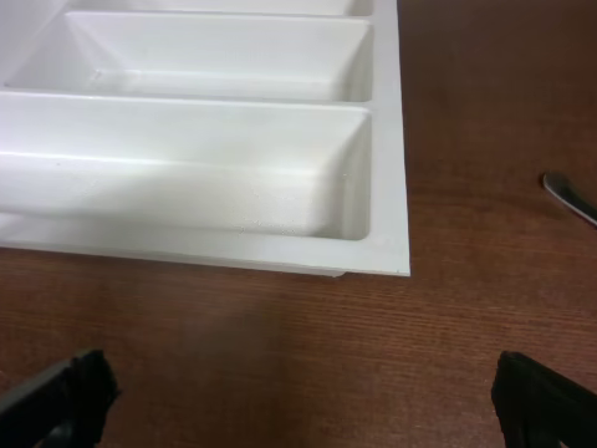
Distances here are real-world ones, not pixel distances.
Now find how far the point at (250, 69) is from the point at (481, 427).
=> Approximately 29.2 centimeters
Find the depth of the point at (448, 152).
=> Approximately 28.2 centimeters
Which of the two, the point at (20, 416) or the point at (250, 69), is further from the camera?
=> The point at (250, 69)
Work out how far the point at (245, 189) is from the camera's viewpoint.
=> Approximately 26.0 centimeters
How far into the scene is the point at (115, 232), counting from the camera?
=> Approximately 18.2 centimeters
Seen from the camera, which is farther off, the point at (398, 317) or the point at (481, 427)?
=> The point at (398, 317)
